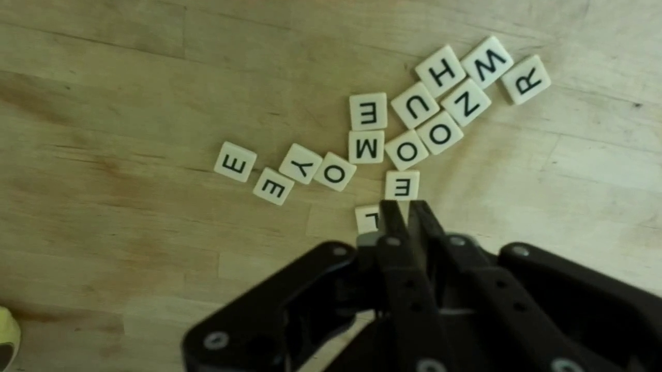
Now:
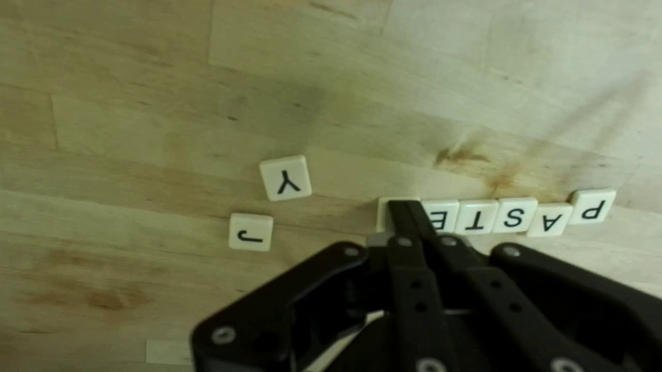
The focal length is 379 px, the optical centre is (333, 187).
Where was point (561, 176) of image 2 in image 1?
hidden
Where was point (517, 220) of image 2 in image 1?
hidden
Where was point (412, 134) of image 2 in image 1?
hidden
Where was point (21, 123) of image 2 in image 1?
[200, 266]
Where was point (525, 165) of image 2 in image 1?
hidden
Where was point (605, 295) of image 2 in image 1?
on the gripper
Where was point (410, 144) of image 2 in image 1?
hidden
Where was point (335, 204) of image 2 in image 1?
hidden
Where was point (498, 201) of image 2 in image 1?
hidden
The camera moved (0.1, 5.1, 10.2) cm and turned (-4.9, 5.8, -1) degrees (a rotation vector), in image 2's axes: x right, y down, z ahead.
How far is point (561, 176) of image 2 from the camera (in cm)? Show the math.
In image 1: hidden, so can't triangulate
Depth by eye: about 17.1 cm
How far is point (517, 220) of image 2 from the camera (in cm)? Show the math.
In image 1: hidden, so can't triangulate
Depth by eye: about 17.7 cm
